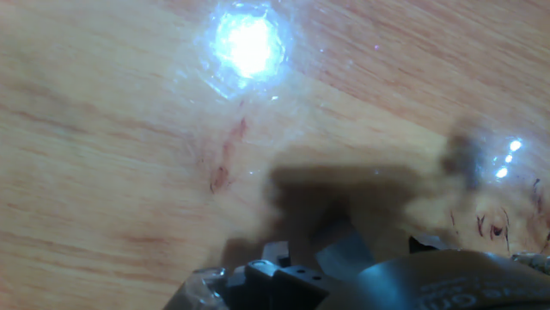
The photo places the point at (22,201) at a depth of 24.6 cm.
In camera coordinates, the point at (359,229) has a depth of 25.6 cm.
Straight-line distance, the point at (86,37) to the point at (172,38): 5.1 cm.
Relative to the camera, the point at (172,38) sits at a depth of 23.8 cm.
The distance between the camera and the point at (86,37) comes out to 23.6 cm.
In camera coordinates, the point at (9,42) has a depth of 23.5 cm.
